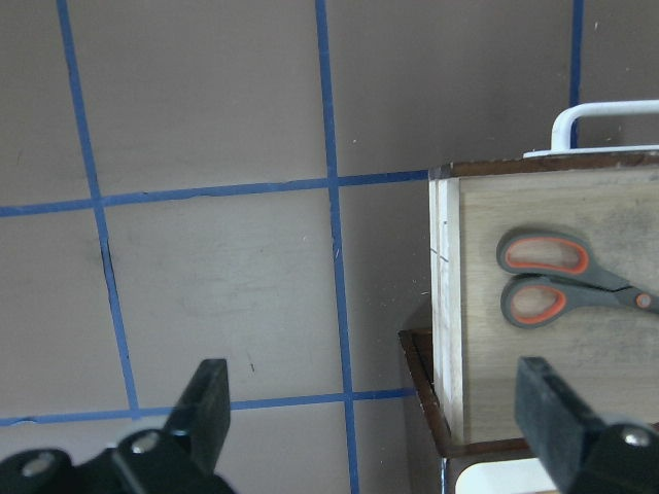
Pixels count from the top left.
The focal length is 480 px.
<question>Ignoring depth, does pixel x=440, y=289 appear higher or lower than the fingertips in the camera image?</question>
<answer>In the camera image, pixel x=440, y=289 appears higher than the fingertips.</answer>
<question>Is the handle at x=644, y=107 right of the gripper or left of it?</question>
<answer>Hmm, right.</answer>
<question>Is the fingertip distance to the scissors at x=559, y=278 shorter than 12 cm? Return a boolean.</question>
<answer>false</answer>
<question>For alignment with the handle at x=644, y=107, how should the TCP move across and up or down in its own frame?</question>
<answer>The alignment correction needed for the handle at x=644, y=107 in the gripper's frame is 20.5 cm to the right and 9.7 cm up.</answer>
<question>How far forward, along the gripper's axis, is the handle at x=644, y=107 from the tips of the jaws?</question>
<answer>The handle at x=644, y=107: 21.5 cm.</answer>
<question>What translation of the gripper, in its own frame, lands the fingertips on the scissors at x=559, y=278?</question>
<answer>You'd move 15.7 cm to the right, 3.2 cm down and 21.9 cm forward.</answer>
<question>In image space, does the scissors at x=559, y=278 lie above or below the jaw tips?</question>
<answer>The scissors at x=559, y=278 appears above the jaw tips in the picture.</answer>
